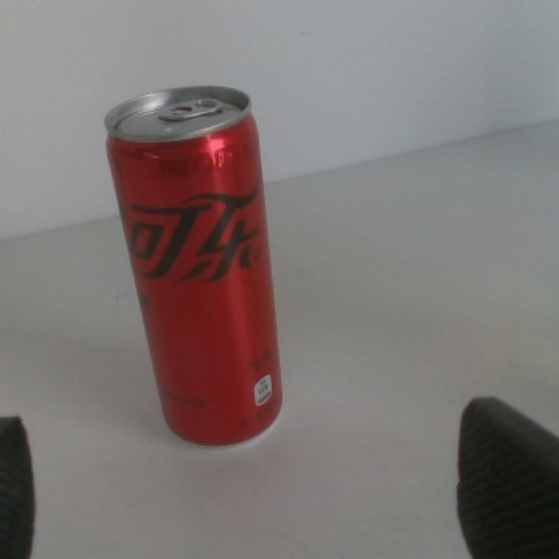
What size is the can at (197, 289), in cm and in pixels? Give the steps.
True size ≈ 15.1 cm
Edge pixels: (177, 87), (213, 446)
Size in the image = √((213 − 177)² + (446 − 87)²) = 361 px
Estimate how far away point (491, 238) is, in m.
0.451
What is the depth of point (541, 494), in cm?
9.1
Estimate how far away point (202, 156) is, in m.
0.230
